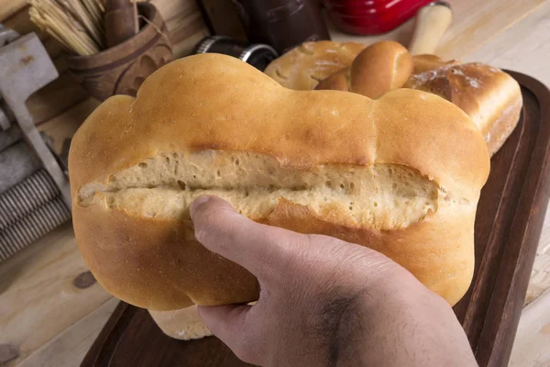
(1) length the large crusty bread loaf please
Solution: close to 24.5 cm
